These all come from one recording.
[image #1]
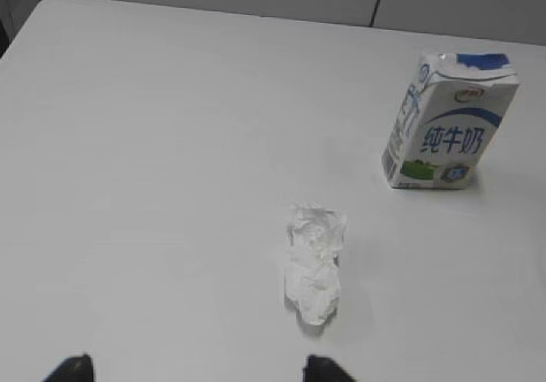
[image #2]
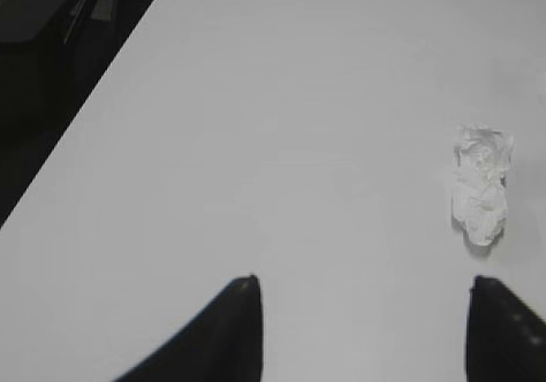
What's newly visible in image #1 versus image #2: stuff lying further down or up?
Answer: Up.
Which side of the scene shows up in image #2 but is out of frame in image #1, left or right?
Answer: Left.
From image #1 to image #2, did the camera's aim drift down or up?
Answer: Down.
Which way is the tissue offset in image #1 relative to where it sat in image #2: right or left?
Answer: Left.
